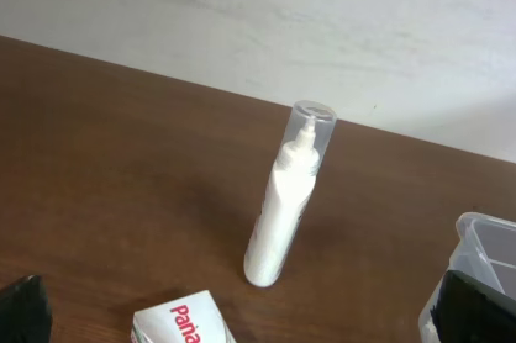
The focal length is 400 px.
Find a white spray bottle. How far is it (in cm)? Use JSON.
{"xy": [312, 119], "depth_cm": 25.6}
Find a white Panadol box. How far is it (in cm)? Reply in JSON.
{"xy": [184, 342], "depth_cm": 22.7}
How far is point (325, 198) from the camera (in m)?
0.439
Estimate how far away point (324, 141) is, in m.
0.261
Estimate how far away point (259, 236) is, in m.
0.290
